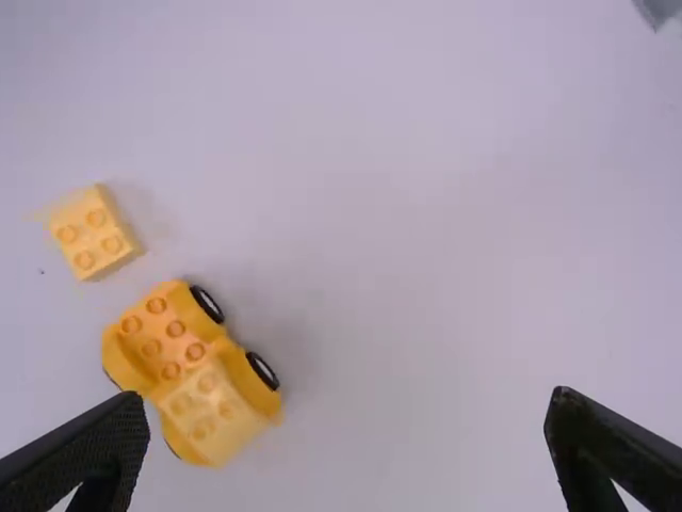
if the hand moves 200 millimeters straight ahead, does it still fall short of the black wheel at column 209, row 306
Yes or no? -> No
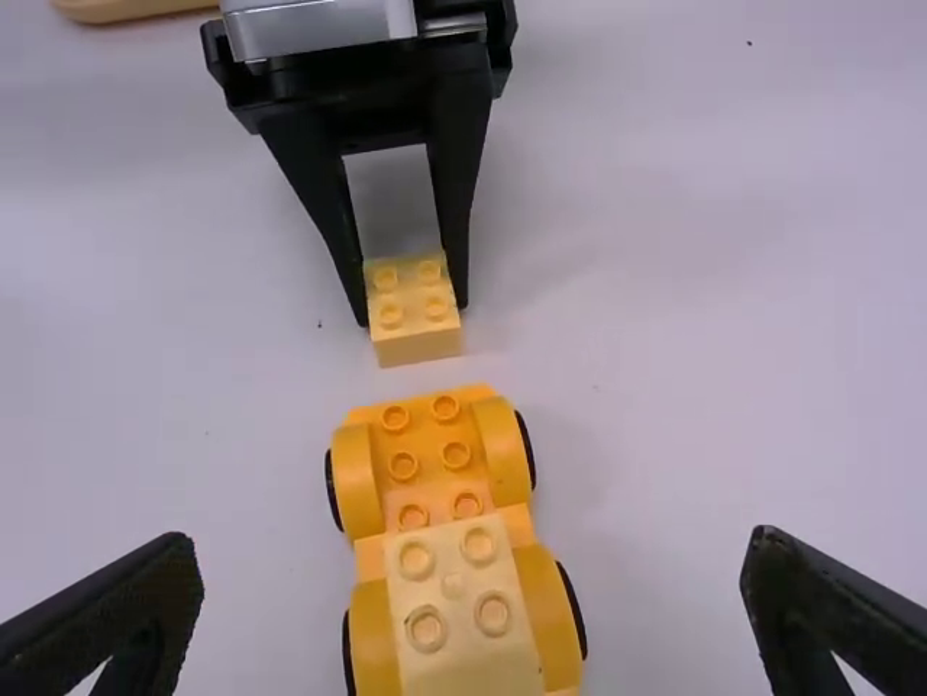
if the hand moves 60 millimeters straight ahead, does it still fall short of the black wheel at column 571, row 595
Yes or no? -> No
